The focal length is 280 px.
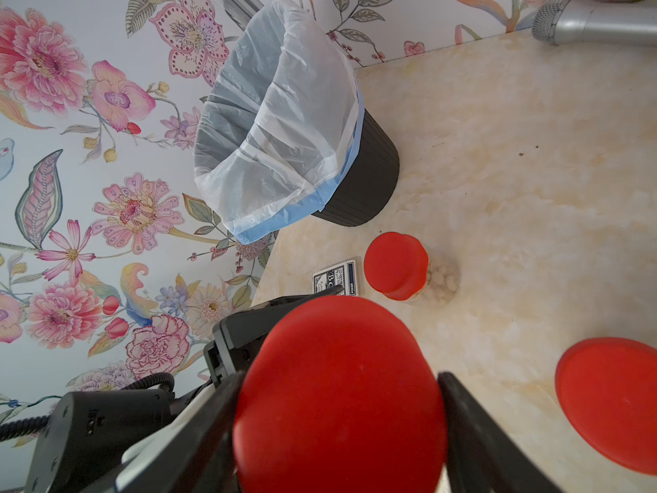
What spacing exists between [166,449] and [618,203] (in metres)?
0.405

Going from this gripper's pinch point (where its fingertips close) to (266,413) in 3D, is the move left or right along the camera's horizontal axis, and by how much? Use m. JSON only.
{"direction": "left", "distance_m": 0.024}

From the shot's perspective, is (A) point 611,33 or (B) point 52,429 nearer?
(B) point 52,429

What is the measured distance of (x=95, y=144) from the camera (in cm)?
51.3

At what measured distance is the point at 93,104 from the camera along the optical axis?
1.628 feet

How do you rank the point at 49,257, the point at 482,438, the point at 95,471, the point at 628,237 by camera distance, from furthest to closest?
the point at 49,257 → the point at 628,237 → the point at 95,471 → the point at 482,438

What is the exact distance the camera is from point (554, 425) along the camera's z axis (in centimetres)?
27.2

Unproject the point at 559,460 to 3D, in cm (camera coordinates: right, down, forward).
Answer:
(22.4, 19.3, 26.5)

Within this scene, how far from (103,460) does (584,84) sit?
557mm

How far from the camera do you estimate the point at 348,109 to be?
324 mm

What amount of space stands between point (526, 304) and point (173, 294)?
0.697 meters

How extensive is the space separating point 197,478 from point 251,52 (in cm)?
49.3

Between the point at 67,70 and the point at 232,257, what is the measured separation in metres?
0.442

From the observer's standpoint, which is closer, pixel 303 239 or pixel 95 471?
pixel 95 471

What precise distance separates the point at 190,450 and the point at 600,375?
22.8 centimetres

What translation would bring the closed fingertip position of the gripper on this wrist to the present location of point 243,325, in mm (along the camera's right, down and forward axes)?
(-60, 0, 87)

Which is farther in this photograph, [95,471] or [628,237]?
[628,237]

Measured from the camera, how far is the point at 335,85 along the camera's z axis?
0.305 m

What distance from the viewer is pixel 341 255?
539mm

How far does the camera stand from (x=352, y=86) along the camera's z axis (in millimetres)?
330

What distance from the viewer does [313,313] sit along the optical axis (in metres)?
0.096

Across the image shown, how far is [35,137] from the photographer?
18.38 inches

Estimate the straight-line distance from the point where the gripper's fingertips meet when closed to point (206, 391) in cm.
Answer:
11.2

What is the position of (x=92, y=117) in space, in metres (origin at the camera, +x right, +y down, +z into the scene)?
(-0.419, -0.215, 0.501)

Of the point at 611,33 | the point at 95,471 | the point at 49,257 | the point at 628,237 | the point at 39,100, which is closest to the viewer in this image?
the point at 95,471

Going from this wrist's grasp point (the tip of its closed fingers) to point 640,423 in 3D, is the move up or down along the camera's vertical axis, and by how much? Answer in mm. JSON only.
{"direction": "down", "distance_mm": 46}

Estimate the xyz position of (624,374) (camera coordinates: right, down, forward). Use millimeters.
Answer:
(179, 72, 161)
